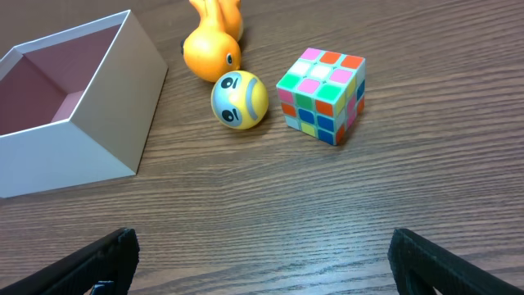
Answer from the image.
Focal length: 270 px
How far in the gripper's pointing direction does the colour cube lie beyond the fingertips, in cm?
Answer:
14.1
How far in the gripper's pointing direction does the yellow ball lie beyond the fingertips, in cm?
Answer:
16.8
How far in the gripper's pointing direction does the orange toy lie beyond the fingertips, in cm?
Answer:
25.0
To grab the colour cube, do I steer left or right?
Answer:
right
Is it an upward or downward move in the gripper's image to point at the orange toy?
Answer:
up
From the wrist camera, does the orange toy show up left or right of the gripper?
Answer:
left
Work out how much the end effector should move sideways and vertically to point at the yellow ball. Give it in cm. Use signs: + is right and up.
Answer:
(-1.9, 1.4)
